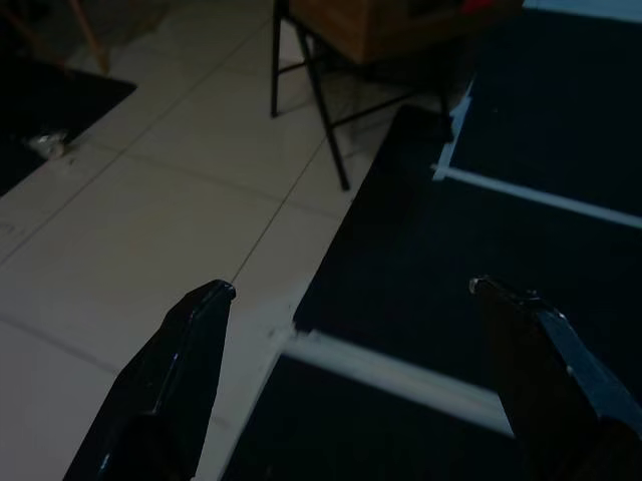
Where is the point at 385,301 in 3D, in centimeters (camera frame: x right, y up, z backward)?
(13.3, -14.1, -90.5)

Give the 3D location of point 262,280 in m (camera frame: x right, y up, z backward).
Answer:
(-0.147, -0.100, -0.962)

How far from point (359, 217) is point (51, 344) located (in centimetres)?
74.4

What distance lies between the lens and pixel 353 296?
0.915 m

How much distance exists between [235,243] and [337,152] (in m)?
0.348

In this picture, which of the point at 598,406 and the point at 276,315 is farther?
the point at 276,315

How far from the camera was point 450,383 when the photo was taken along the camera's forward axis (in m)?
0.800

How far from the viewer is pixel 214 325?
3.58 inches

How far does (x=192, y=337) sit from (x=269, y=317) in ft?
2.773

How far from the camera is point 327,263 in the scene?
0.975m

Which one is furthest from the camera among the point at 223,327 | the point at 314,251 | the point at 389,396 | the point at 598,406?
the point at 314,251

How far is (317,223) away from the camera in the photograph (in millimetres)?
1058

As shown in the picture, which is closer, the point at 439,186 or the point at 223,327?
the point at 223,327

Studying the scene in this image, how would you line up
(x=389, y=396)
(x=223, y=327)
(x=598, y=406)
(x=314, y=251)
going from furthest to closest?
(x=314, y=251) → (x=389, y=396) → (x=223, y=327) → (x=598, y=406)

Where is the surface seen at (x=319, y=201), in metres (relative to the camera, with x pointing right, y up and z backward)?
(-0.015, 0.094, -1.102)

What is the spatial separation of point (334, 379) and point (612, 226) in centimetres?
77.8

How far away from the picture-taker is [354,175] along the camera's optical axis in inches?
45.39

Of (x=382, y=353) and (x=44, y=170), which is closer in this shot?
(x=382, y=353)

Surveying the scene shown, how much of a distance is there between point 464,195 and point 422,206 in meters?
0.122

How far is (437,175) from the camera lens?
1.136 meters

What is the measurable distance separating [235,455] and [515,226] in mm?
803

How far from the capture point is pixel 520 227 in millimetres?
1009

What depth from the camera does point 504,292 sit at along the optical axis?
0.301 ft
